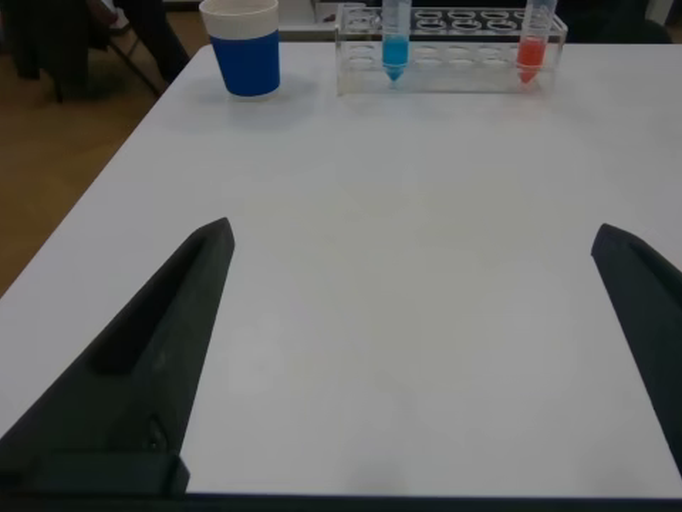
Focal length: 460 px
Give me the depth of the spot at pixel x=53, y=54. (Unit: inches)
Looking through the camera, the spot at pixel x=53, y=54 is about 79.2 inches away.
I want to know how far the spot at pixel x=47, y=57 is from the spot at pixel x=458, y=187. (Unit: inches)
The Euclidean distance from the spot at pixel x=47, y=57 to the spot at pixel x=458, y=187 measures 89.2 inches.
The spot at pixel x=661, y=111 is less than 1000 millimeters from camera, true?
Yep
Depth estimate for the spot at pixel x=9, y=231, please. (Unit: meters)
In this image, the depth of the spot at pixel x=9, y=231 is roughly 1.519 meters.
